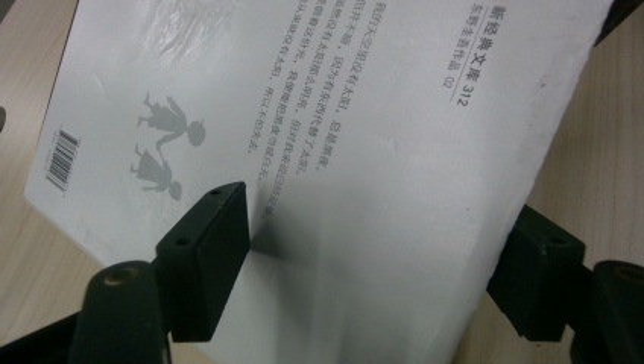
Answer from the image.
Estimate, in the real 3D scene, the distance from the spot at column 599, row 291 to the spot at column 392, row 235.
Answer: around 38 millimetres
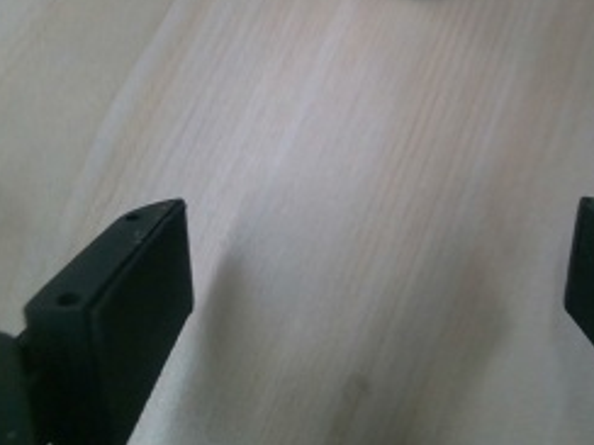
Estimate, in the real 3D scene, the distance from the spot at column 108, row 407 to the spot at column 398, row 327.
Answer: around 66 millimetres
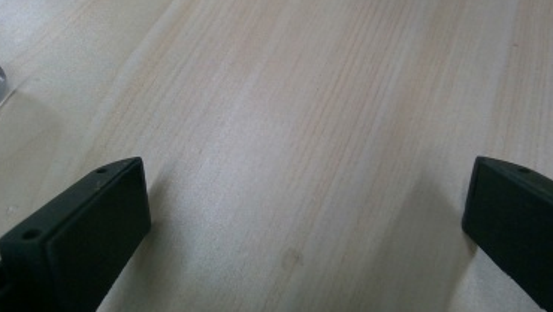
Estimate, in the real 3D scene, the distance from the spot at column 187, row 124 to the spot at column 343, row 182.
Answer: around 53 millimetres
